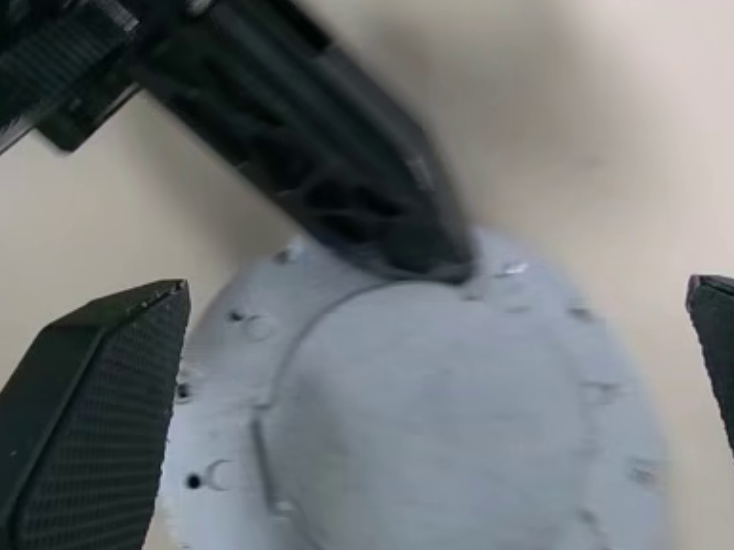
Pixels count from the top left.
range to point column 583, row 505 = 14 cm
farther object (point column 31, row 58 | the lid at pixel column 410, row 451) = the lid at pixel column 410, row 451
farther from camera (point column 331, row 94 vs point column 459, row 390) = point column 459, row 390
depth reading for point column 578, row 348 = 15 cm
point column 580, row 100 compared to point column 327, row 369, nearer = point column 327, row 369
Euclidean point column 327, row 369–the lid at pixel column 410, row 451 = 2 cm
